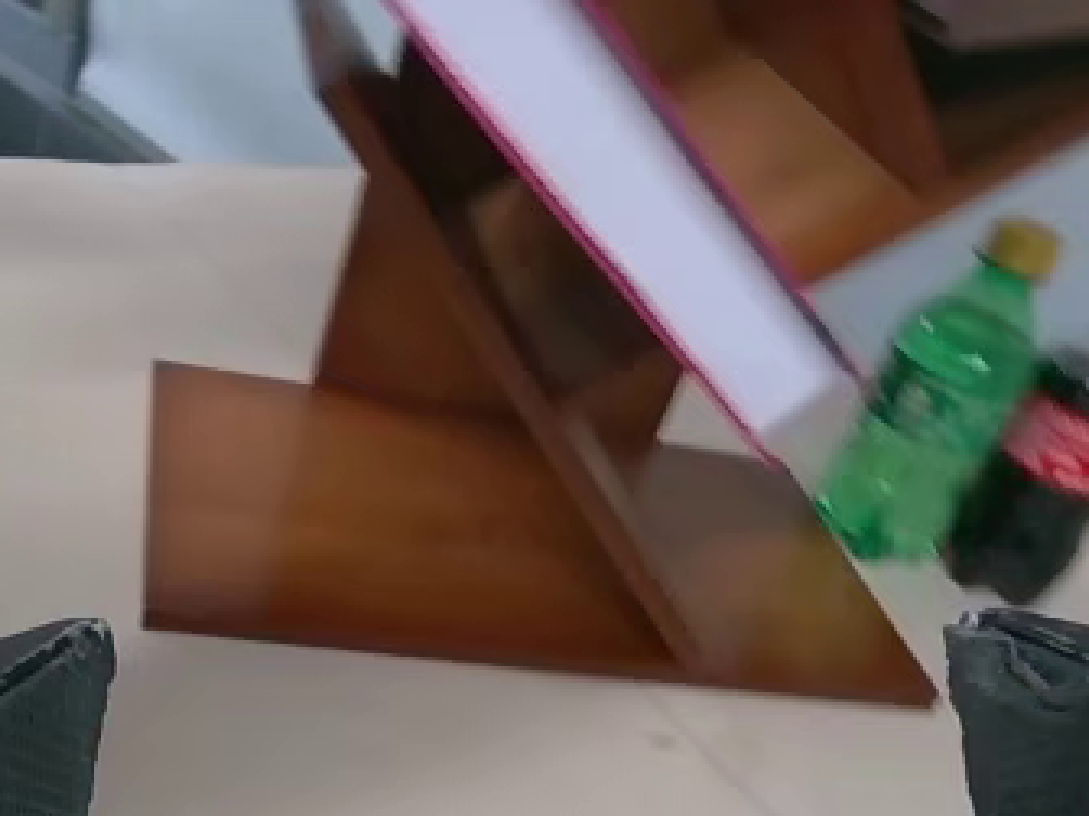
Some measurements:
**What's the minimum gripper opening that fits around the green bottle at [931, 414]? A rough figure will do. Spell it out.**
five centimetres

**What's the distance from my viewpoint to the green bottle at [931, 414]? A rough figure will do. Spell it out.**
fifty-three centimetres

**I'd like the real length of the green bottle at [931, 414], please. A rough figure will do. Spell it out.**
sixteen centimetres

